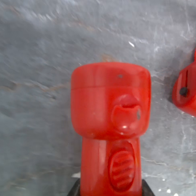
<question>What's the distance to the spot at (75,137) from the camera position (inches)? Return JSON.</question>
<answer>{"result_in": 3.9}</answer>
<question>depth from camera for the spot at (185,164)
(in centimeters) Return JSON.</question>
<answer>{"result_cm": 11.4}</answer>
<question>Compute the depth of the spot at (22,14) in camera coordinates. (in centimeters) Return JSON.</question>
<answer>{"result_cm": 10.2}</answer>
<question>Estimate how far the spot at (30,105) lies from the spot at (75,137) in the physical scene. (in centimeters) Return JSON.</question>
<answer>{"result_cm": 3.7}</answer>
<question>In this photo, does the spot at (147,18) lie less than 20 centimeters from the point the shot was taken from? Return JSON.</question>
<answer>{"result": true}</answer>
